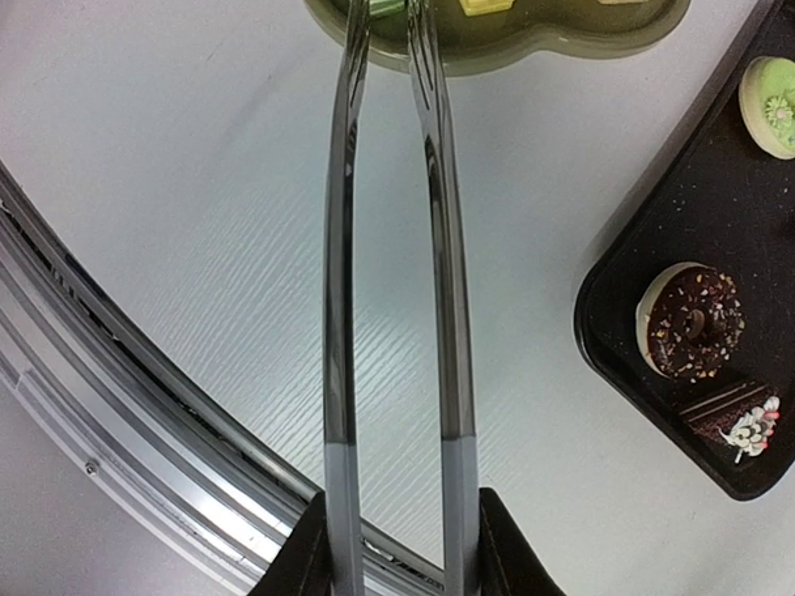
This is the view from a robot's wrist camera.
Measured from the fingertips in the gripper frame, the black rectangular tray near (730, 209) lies 208 millimetres right, 26 millimetres up and 168 millimetres forward.
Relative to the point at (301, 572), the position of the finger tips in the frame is higher.
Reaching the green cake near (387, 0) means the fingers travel 9 millimetres left, 132 millimetres up and 201 millimetres forward.
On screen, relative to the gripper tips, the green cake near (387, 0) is higher.
